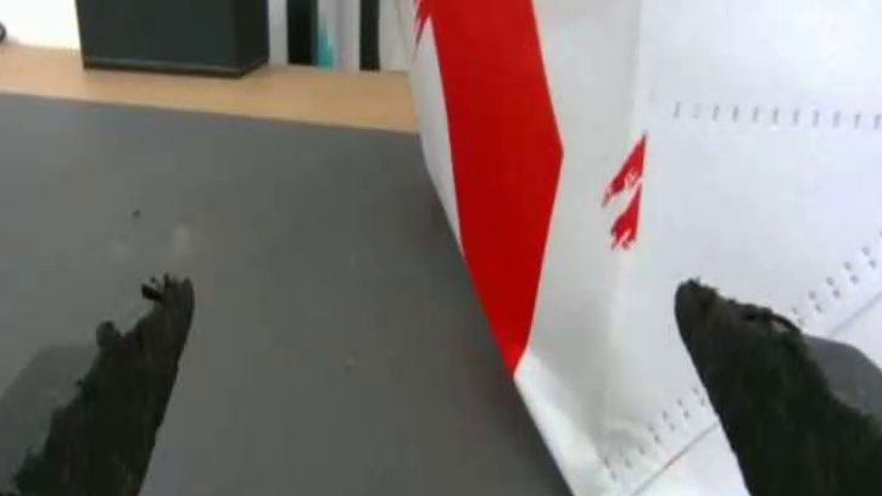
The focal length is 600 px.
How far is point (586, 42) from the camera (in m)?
0.174
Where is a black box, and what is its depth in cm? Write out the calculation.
Pixel: (155, 15)
Endpoints: (77, 12), (267, 20)
Apparent span = √((267 - 77)² + (20 - 12)²) = 190 px
Real span ≈ 22.8 cm
Distance = focal length × real span / apparent span = 600 × 22.8 / 190 = 72.0 cm
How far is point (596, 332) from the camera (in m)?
0.192
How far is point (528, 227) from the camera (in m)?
0.201
